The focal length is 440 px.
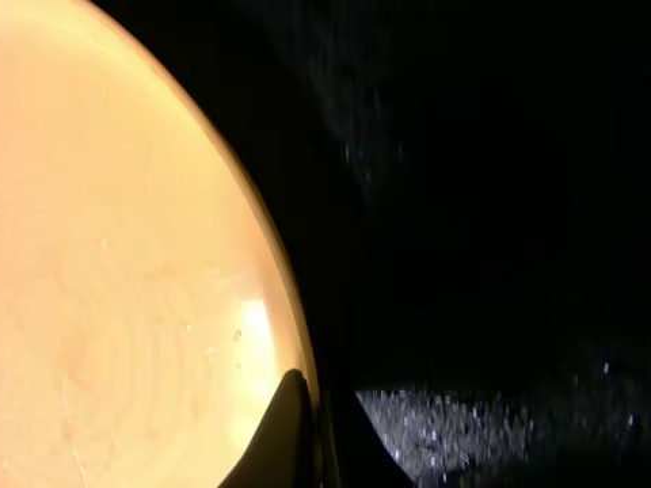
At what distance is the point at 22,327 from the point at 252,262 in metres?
0.076

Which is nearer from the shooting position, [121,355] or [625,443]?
[625,443]

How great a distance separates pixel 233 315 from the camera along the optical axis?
3.96 inches

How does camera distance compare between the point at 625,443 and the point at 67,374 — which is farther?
the point at 67,374

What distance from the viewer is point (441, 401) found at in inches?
3.86

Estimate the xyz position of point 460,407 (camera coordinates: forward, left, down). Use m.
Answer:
(0.097, -0.029, 0.036)

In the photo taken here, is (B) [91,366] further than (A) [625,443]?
Yes

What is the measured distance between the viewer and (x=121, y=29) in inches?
3.67

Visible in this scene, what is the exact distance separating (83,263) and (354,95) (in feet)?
0.258

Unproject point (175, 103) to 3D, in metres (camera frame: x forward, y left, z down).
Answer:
(0.093, 0.033, -0.030)

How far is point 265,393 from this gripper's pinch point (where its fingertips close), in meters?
0.012

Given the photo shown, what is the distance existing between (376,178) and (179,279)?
0.168 ft

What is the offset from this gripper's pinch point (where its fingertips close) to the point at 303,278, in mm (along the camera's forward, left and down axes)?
(1, 0, -27)

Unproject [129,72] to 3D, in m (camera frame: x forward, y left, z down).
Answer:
(0.094, 0.043, -0.038)

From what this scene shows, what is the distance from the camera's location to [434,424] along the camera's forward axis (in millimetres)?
100

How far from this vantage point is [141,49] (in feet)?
0.306

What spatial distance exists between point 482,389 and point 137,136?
94 millimetres

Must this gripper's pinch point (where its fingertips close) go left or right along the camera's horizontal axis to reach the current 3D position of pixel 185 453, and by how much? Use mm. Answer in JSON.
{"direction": "left", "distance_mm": 31}

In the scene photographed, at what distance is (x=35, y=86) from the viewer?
0.332ft

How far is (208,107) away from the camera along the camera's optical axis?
0.093 metres

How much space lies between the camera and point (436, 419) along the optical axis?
9.9 cm

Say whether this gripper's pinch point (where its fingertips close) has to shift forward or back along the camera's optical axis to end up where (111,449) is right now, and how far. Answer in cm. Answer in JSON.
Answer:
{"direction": "forward", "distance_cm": 2.5}

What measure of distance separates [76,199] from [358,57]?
75mm

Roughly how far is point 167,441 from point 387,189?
0.283 feet

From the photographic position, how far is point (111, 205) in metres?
0.103
